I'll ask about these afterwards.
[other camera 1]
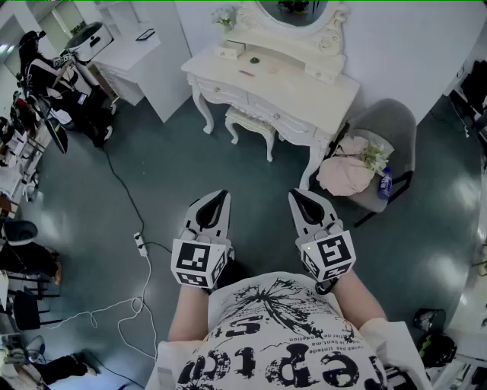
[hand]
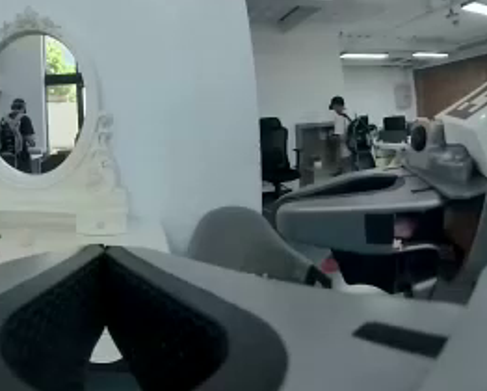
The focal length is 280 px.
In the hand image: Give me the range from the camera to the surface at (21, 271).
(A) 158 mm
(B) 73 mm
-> (B)
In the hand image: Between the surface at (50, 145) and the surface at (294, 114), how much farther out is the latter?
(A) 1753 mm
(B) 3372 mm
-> (B)
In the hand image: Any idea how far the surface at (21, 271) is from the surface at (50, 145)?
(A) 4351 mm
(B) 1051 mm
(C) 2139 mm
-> (B)
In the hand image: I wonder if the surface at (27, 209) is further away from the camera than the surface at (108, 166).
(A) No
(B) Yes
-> (A)
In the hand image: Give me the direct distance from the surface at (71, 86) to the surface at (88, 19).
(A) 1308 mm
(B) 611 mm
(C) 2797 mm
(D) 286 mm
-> (D)
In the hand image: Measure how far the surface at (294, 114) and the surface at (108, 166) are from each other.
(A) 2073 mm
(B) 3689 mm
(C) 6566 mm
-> (B)
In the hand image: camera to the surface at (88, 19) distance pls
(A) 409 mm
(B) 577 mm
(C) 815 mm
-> (C)
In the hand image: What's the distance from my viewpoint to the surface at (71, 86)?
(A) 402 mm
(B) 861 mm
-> (B)
